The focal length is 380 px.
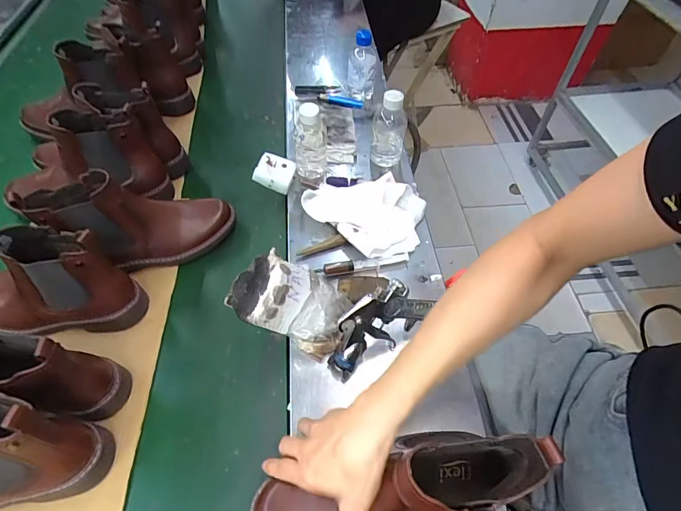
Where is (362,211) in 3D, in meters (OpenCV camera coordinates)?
(0.035, -0.070, 0.605)

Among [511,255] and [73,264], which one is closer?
[511,255]

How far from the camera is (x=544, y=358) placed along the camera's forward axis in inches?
18.24

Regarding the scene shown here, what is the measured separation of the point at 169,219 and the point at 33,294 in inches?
7.73

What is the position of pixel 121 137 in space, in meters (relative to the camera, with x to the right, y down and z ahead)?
(-0.342, -0.184, 0.600)

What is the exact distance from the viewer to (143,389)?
0.504 metres

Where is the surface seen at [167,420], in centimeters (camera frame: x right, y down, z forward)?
(-22.0, 21.0, 48.8)

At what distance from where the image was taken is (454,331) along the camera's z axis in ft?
1.046

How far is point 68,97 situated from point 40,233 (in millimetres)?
349

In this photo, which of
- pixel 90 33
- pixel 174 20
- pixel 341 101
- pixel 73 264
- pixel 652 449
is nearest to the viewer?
pixel 652 449

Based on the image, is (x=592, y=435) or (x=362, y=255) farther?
(x=362, y=255)

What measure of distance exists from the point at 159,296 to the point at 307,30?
779 millimetres

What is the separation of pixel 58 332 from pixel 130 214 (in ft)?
0.632

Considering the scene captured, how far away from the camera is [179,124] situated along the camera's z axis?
84.9 centimetres

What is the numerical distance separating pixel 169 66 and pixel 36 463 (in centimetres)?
72.3

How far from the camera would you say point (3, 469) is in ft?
1.204

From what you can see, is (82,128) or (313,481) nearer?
(313,481)

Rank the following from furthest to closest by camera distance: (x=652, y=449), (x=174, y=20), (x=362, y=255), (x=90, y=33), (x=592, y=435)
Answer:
(x=90, y=33) > (x=174, y=20) > (x=362, y=255) > (x=592, y=435) > (x=652, y=449)

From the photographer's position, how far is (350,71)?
0.792 meters

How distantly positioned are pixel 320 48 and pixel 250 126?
0.968 ft

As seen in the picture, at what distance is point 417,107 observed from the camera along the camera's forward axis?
85.80 inches

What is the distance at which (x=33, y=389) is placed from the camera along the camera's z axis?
0.387m

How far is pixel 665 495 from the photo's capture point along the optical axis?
0.926ft
